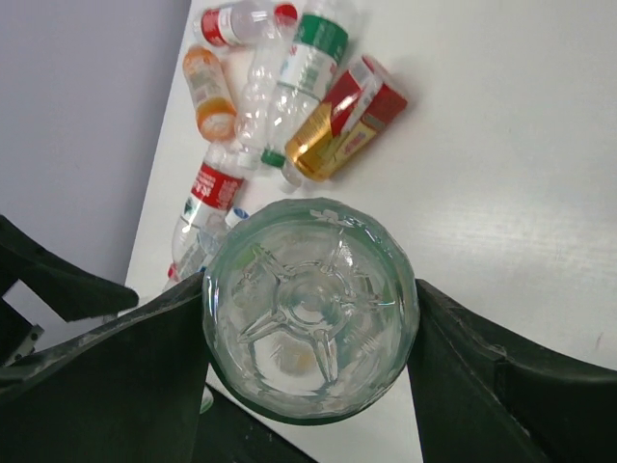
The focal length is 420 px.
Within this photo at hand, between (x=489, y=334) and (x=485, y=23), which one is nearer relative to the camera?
(x=489, y=334)

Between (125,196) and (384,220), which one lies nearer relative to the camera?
(384,220)

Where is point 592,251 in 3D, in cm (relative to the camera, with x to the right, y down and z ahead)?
(22.3, 1.6, 32.0)

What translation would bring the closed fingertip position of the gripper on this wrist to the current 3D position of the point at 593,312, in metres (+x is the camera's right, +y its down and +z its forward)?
(0.219, 0.044, 0.164)

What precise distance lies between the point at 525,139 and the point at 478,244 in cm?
10.3

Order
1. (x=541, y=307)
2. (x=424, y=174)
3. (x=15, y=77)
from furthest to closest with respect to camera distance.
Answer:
(x=15, y=77), (x=424, y=174), (x=541, y=307)

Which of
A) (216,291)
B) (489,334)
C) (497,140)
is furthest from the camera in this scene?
(497,140)

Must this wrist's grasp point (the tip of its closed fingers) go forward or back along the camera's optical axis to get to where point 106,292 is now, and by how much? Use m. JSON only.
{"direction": "forward", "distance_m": 0.165}

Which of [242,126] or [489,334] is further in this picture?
[242,126]

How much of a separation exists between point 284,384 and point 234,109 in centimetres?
61.0

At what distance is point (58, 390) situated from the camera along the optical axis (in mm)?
55

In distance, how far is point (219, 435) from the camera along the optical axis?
0.582m

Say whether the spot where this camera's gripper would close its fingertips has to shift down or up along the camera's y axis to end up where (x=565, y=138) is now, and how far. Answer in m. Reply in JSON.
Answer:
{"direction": "up", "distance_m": 0.096}

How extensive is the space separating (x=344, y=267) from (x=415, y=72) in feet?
1.350

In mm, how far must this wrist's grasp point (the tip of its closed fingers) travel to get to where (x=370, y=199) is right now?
337

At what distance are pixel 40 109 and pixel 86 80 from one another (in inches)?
3.93

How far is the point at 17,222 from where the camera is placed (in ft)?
2.489

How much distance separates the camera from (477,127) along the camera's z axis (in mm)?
400

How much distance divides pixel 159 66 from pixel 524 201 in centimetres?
79.1

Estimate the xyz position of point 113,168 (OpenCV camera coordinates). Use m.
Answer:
(-0.397, -0.129, 0.849)

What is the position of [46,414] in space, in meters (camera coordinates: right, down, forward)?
(-0.034, 0.024, 0.054)

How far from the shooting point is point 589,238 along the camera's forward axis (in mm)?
322

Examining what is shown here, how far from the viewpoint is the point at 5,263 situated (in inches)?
12.08

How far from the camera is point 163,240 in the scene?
77.7cm

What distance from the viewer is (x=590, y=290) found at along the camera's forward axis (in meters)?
0.316

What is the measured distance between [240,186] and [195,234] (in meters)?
0.100

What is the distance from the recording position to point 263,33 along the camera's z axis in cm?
60.1
